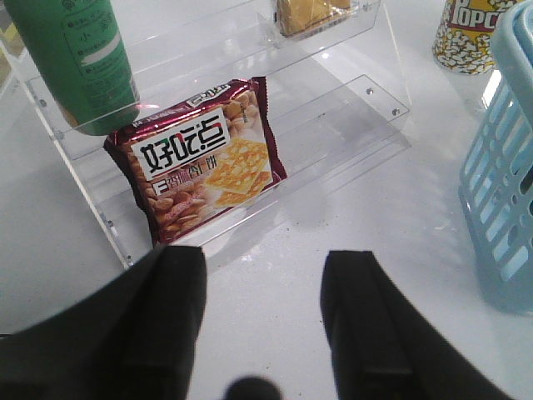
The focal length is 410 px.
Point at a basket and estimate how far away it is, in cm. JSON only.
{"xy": [496, 171], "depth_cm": 35.6}
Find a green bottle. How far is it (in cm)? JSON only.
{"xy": [71, 37], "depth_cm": 27.7}
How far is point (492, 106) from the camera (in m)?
0.361
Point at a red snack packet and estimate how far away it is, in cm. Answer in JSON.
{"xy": [198, 157], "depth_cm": 35.1}
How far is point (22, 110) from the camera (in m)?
0.514
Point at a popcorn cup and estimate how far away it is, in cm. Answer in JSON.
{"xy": [461, 46], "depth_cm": 52.9}
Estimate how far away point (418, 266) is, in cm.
39.2
